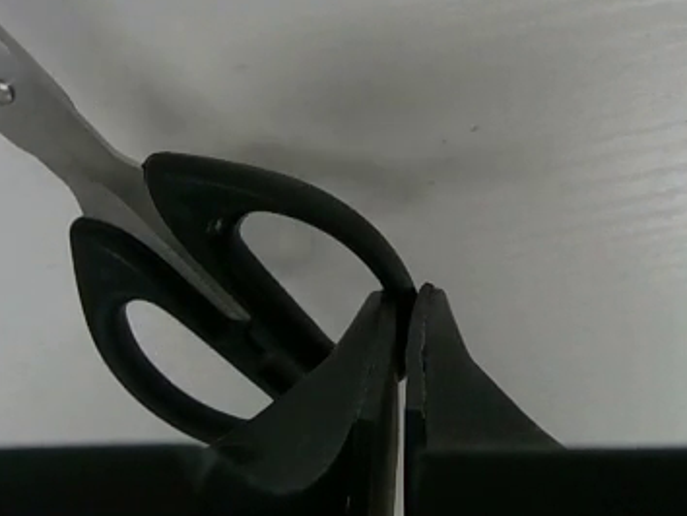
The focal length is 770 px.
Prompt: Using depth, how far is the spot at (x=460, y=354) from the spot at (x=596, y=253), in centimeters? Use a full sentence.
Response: The distance separating the spot at (x=460, y=354) and the spot at (x=596, y=253) is roughly 8.3 centimeters.

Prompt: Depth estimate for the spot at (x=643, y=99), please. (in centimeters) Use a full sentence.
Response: Measured from the camera, the spot at (x=643, y=99) is 15.6 centimeters away.

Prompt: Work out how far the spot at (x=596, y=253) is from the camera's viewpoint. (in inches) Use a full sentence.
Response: The camera sees the spot at (x=596, y=253) at a depth of 6.9 inches.

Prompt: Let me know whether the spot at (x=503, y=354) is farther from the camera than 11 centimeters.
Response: yes

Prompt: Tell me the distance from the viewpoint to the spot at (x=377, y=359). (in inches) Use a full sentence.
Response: The camera is separated from the spot at (x=377, y=359) by 4.2 inches.

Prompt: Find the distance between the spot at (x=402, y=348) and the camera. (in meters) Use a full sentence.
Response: Seen from the camera, the spot at (x=402, y=348) lies at a depth of 0.119 meters.

